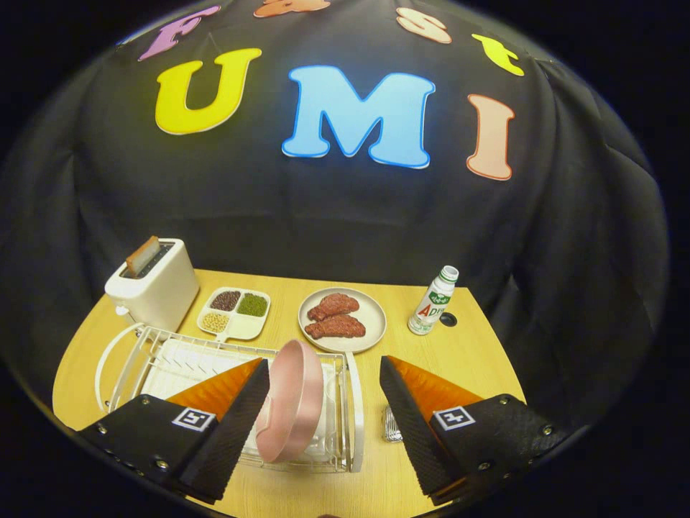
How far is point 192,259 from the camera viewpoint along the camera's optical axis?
600mm

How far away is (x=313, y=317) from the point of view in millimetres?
495

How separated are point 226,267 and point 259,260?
111 millimetres

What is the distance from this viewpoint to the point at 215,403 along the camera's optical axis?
76 mm

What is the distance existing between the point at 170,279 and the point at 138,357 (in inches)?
8.53

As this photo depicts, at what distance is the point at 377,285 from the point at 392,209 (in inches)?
9.51

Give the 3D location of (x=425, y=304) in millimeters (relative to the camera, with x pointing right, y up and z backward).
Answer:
(166, -105, -456)

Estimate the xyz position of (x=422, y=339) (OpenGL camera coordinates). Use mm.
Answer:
(180, -208, -486)

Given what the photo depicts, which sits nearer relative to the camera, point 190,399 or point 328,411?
point 190,399

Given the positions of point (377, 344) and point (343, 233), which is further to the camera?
point (343, 233)

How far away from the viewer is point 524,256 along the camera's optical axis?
2.227 ft

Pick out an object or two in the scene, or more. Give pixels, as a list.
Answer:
- dish rack [132,362]
- pink plate [290,411]

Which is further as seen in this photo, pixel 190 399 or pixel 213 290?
pixel 213 290

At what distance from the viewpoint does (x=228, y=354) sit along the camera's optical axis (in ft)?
1.223

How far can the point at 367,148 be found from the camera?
1.547ft

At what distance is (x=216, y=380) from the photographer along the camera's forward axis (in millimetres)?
96

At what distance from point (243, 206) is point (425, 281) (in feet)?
1.883

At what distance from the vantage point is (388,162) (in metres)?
0.491
